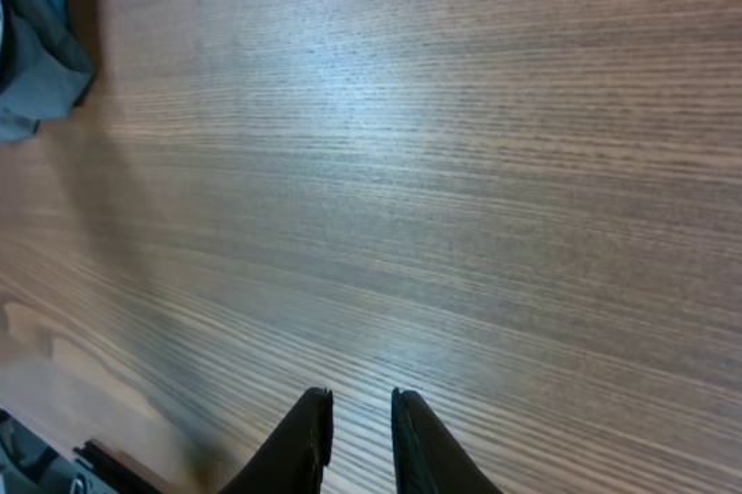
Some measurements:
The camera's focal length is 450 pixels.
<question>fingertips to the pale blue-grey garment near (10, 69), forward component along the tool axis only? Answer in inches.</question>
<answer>That'd be 11.8in.</answer>
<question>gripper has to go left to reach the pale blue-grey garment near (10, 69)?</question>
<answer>yes</answer>
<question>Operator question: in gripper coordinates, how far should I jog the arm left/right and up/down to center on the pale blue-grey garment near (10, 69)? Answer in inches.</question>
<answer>It's 11.0in to the left and 2.1in up in the gripper's frame.</answer>
